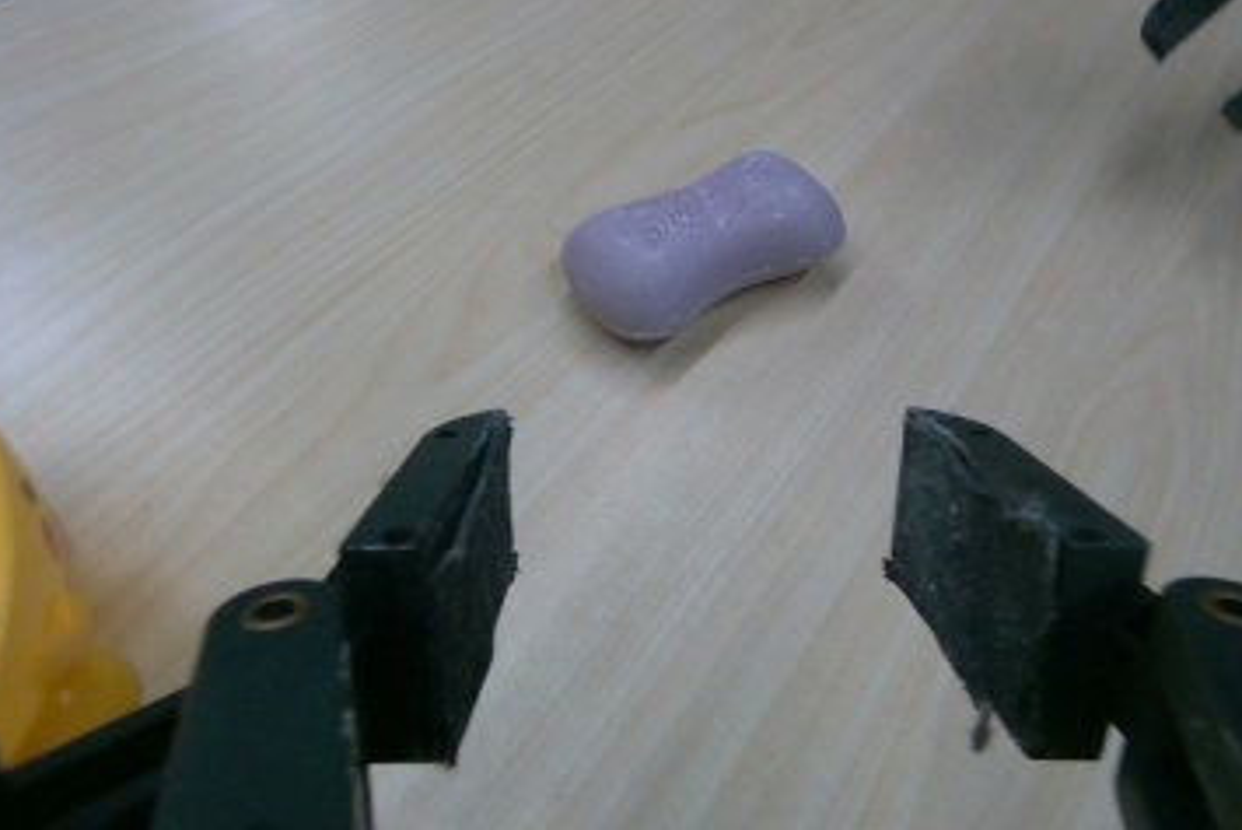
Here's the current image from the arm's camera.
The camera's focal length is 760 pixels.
<question>5 cm wide hole, the purple soap bar pass or not
Write 1 for yes and 0 for no.</question>
<answer>1</answer>
